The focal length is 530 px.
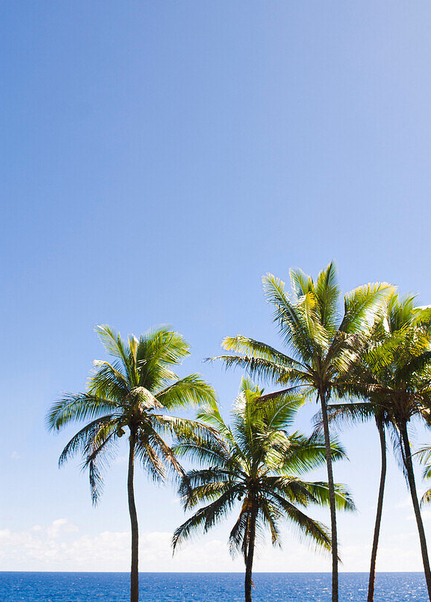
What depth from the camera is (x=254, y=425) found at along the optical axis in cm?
1865

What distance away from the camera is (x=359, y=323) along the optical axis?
60.2ft

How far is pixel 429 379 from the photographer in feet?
56.8

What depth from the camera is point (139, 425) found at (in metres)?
16.8

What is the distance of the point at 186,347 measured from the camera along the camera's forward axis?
60.8 feet

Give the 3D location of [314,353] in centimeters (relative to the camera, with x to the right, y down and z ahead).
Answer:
(321, 173, 1725)

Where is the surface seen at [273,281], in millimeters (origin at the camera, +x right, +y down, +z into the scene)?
(2020, -622, 18568)

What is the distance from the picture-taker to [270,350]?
1813 centimetres

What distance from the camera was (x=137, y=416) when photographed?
1658cm

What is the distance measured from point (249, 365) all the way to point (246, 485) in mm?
4166

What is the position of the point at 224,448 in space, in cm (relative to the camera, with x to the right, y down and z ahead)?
(33, 524, 1854)

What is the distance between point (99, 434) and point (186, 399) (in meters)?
3.16

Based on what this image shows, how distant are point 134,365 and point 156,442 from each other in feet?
8.88

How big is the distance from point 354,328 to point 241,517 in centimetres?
762

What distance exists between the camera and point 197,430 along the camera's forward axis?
17.2 m

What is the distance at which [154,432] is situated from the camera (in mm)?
16845

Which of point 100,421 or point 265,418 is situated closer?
point 100,421

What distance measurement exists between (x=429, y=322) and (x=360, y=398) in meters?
3.26

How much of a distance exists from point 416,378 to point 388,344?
1.73m
